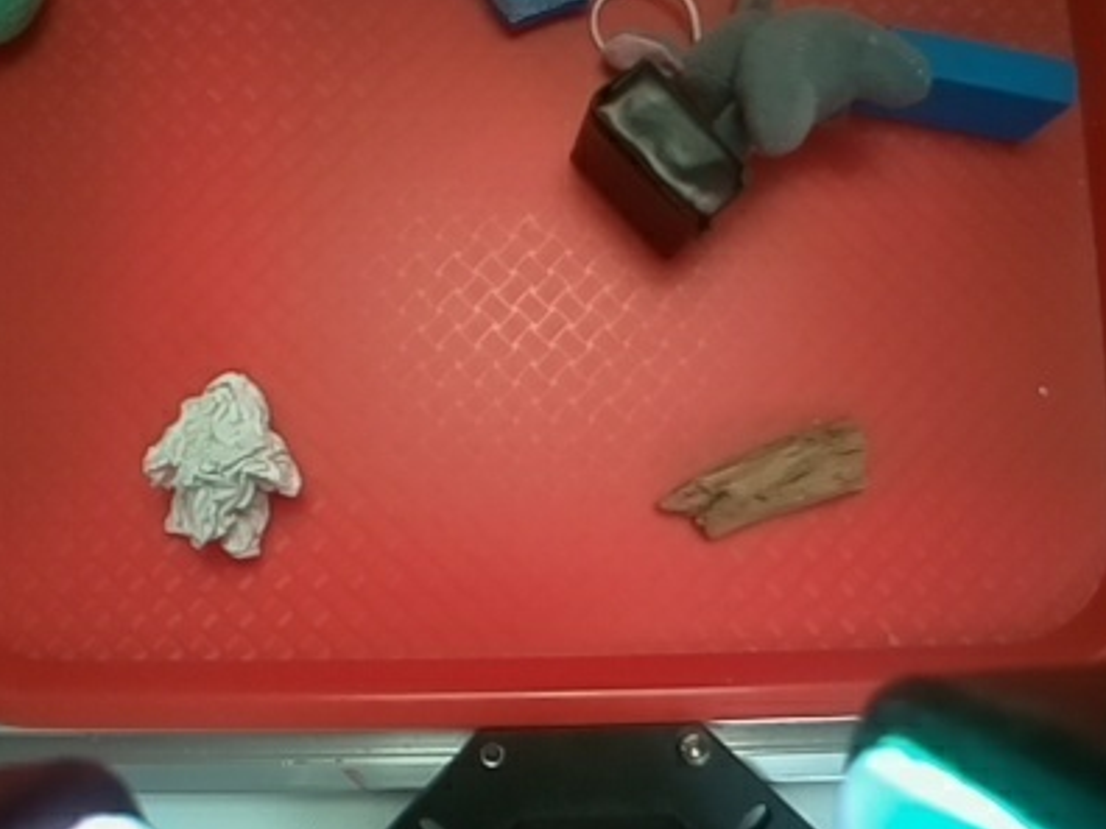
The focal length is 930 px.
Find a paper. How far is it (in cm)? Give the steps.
Location: (222, 464)
Opposite edges: (181, 537), (267, 403)
Span in pixels = sqrt((267 - 181)**2 + (537 - 403)**2) = 159 px
Physical span ~ 4.6 cm
Depth = focal length * physical span / span in pixels = 930 * 4.6 / 159 = 26.9 cm
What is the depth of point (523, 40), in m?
0.291
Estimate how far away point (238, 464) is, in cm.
25.5
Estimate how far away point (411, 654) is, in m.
0.278
